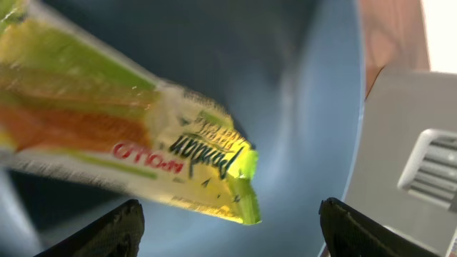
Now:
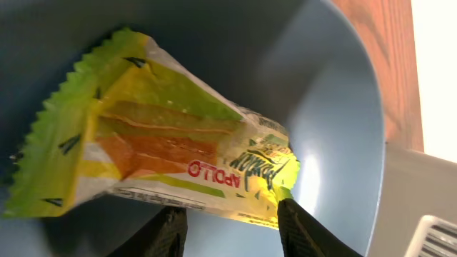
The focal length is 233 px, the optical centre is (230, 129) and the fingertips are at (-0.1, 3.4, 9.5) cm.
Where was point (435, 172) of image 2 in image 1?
[437, 87]
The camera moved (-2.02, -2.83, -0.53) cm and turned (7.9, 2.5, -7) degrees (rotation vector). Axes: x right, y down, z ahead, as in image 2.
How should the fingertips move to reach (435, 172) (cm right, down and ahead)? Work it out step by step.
In image 1: (437, 87)
Lens distortion: small
With the camera's turn undone = (437, 87) rotated by (-7.9, -2.5, 7) degrees = (419, 144)
Disparity in y = 144 - 172 = -28 px
Pixels from centre = 144 - 129 = 15 px
Depth = (focal length * move down - pixels from centre * move ahead) / disparity = (233 * (-2.83) - 15 * (-0.53)) / (-28) = (-659.39 - (-7.95)) / (-28) = -651.44 / (-28) = 23.3 cm
Right of the camera: about 20.9 cm
Down from the camera: about 4.4 cm
From the fingertips = (right, down, depth) - fingertips = (20.9, 4.4, 23.3) - (-0.1, 3.4, 9.5) = (21.0, 1.0, 13.8) cm
Would the fingertips close on that exact spot? no
